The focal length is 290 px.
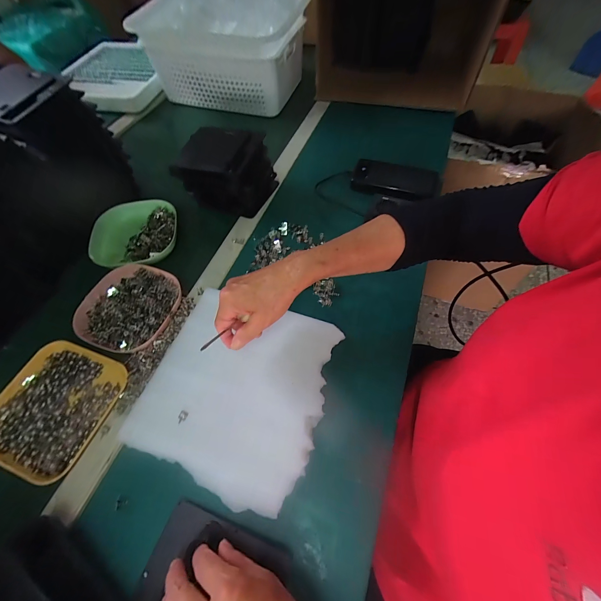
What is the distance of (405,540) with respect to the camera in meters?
0.32

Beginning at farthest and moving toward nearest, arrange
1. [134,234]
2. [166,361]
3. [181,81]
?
[181,81], [134,234], [166,361]

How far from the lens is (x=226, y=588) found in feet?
0.69

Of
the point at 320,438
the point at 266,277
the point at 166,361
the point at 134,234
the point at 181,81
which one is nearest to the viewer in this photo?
the point at 266,277

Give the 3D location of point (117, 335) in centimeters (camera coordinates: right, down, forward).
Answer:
(-25.3, 4.9, 39.5)

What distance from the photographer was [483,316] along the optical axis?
117.8 centimetres

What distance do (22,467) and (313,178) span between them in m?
0.66

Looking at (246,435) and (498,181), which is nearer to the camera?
(246,435)

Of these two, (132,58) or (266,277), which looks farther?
(132,58)

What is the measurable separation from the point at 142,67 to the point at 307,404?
99.4 cm

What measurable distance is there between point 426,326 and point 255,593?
1124mm

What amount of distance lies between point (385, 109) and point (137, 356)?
29.58 inches

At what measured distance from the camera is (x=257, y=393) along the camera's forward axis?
1.171 ft

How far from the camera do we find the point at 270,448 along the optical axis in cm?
32.8

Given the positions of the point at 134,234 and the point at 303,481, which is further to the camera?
the point at 134,234

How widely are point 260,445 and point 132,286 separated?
0.30 meters

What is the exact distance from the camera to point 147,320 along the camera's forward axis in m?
0.41

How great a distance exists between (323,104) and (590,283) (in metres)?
0.69

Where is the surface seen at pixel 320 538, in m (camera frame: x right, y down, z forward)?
(0.021, 0.247, 0.295)

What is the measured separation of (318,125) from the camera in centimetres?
69.2

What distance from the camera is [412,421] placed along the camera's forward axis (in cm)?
35.4

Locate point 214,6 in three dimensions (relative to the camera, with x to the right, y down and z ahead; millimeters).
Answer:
(-197, -671, 651)

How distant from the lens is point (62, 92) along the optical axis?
1.325 feet
